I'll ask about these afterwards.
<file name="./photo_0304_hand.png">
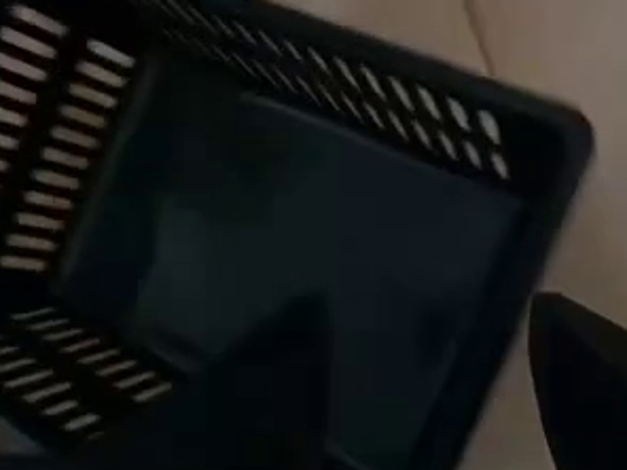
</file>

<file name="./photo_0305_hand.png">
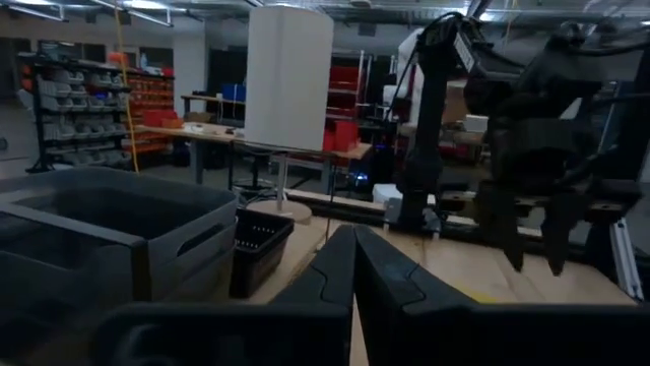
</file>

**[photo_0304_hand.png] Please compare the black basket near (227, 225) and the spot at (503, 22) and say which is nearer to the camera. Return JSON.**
{"result": "spot at (503, 22)"}

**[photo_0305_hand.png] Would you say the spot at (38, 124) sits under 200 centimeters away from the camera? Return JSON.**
{"result": false}

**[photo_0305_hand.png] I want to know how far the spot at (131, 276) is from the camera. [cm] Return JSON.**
{"result_cm": 19.3}

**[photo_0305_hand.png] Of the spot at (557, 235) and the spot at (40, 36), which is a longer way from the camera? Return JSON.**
{"result": "spot at (40, 36)"}

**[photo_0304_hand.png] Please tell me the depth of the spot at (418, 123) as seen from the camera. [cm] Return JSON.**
{"result_cm": 15.3}

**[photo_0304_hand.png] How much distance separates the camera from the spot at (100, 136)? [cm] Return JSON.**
{"result_cm": 21.4}

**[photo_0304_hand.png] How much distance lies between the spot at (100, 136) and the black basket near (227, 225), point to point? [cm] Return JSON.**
{"result_cm": 5.0}

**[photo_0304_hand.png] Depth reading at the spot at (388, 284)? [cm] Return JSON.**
{"result_cm": 17.9}

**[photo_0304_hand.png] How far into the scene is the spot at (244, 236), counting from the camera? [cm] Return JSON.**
{"result_cm": 19.8}

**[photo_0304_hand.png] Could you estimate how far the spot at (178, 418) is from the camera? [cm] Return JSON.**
{"result_cm": 6.7}

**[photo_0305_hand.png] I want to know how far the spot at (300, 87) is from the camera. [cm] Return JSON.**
{"result_cm": 61.3}

